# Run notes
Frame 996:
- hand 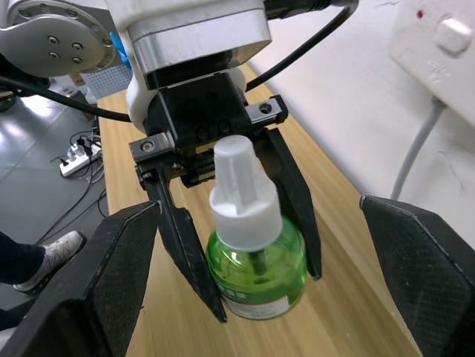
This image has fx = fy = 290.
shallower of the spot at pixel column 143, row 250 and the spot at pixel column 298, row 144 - the spot at pixel column 143, row 250
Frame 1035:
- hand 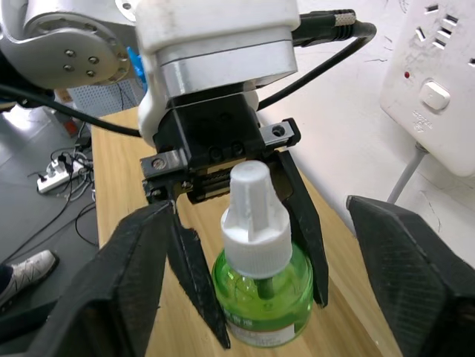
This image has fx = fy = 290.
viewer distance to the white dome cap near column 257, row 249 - 98 millimeters
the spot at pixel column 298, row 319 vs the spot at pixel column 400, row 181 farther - the spot at pixel column 400, row 181
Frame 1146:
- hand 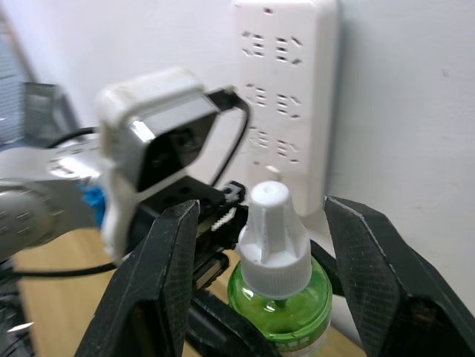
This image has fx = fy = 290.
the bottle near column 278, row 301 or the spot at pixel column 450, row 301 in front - the spot at pixel column 450, row 301
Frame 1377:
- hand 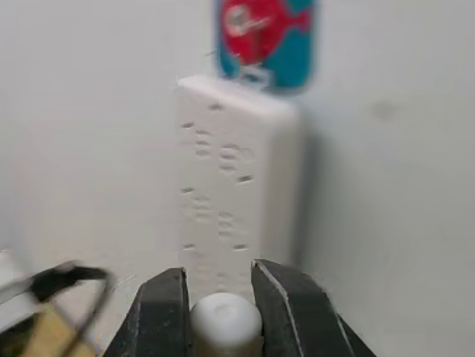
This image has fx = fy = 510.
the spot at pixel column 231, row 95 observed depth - 230 millimeters
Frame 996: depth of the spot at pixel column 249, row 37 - 85 millimeters
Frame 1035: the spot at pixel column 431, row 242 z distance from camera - 68 millimeters
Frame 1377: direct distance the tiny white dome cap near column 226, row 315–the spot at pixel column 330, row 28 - 163 millimeters
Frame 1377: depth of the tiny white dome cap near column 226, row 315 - 88 millimeters
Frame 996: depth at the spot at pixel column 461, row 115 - 162 millimeters
